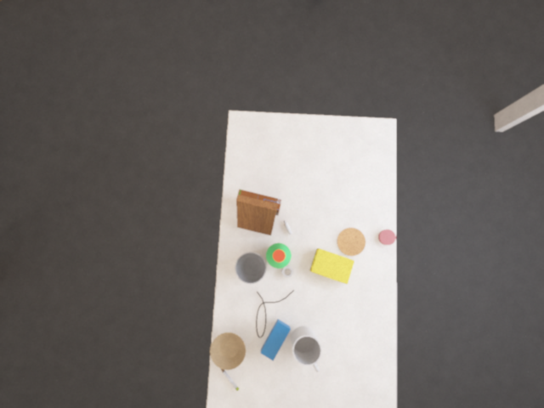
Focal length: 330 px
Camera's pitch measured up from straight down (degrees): 8
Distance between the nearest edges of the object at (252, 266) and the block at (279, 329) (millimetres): 131
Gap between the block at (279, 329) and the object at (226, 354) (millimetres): 41
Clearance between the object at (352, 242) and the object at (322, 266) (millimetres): 9
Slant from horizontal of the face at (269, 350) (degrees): 0
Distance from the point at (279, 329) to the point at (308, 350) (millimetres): 115
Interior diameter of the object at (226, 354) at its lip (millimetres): 99
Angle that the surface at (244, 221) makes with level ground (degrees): 70
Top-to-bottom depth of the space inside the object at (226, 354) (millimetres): 32
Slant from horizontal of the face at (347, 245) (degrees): 0
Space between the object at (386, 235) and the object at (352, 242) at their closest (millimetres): 40
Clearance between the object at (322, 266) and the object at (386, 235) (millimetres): 104
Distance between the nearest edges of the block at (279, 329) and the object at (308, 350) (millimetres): 15
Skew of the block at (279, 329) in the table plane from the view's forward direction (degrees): 31
